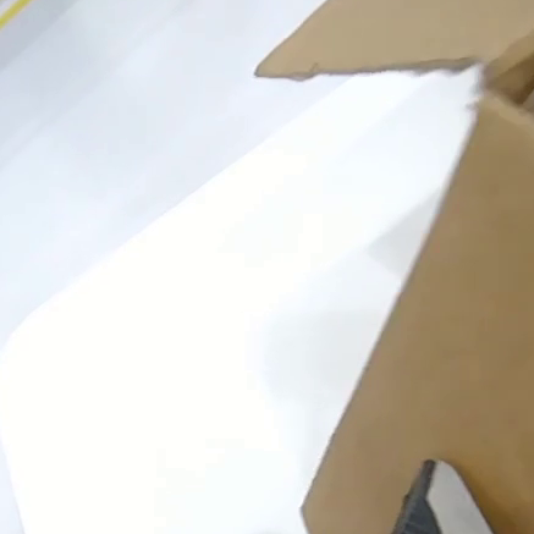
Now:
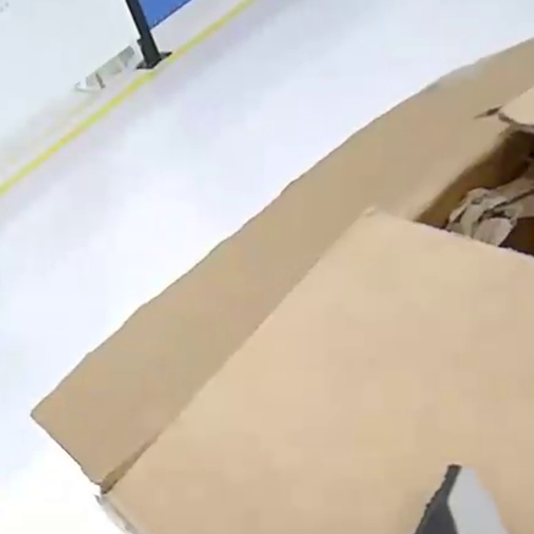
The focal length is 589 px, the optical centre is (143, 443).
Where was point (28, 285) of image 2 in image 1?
[162, 29]
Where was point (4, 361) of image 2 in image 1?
[129, 122]
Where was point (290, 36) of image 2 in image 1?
out of view
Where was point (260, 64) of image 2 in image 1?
out of view
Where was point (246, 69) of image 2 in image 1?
out of view
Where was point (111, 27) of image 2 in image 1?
out of view
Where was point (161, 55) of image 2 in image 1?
out of view
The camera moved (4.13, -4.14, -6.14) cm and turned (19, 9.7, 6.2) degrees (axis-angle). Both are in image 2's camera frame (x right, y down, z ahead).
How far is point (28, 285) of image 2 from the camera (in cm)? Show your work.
Match in image 1: (162, 29)
Lens distortion: too large to triangulate
Depth by eye ≈ 200.5 cm
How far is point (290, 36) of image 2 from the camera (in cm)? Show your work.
Match in image 1: out of view, so can't triangulate
Depth by eye ≈ 233.1 cm
